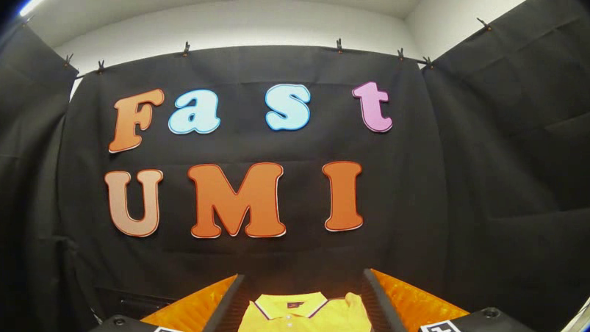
(1) From where this photo was taken, how far away is the point at (x=294, y=6)? Don't use digits.
Solution: One hundred fifty-six centimetres
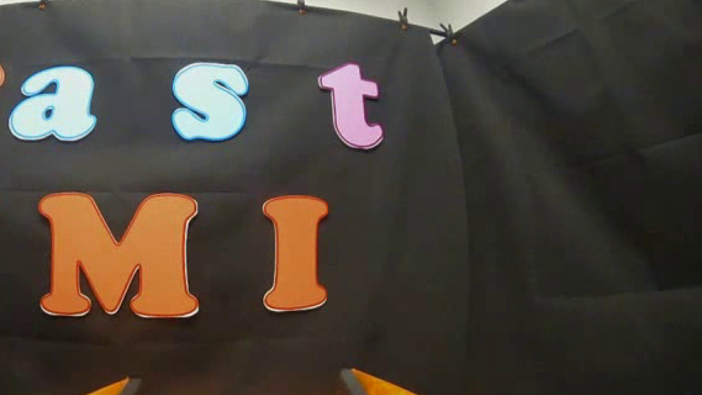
(2) From where this photo was taken, how far away is the point at (x=275, y=364)? Don't use digits.
Solution: Ninety-one centimetres
